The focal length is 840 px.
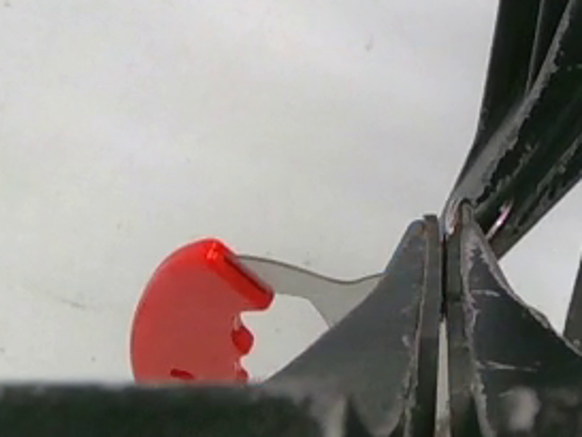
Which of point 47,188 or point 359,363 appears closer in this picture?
point 359,363

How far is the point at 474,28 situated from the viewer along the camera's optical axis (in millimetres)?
546

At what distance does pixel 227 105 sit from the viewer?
490 millimetres

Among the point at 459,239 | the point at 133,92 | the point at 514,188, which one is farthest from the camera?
the point at 133,92

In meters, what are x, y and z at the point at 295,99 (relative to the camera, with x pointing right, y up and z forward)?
(0.003, 0.071, 0.498)

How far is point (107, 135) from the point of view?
472 millimetres

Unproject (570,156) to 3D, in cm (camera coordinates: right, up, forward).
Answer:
(5.3, 1.2, 15.2)

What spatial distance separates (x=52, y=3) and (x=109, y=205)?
6.03 inches

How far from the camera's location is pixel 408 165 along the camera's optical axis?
0.476 meters

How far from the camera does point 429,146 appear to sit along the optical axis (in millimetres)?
486

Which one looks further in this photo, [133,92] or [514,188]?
[133,92]

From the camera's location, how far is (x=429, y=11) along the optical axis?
552 millimetres

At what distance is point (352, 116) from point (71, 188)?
158 mm

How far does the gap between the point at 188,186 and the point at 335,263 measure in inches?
3.47

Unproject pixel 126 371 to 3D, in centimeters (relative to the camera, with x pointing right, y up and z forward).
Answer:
(-7.0, -6.7, 39.9)

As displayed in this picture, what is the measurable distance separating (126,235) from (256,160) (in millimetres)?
80

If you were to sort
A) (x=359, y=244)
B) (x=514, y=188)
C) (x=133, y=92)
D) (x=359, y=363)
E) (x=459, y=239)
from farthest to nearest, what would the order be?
(x=133, y=92) → (x=359, y=244) → (x=514, y=188) → (x=459, y=239) → (x=359, y=363)

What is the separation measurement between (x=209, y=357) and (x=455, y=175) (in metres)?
0.286

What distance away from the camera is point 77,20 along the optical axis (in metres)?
0.519

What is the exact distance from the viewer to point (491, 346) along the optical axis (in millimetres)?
88

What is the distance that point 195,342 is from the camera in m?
0.214

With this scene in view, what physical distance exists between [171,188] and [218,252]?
0.270 metres
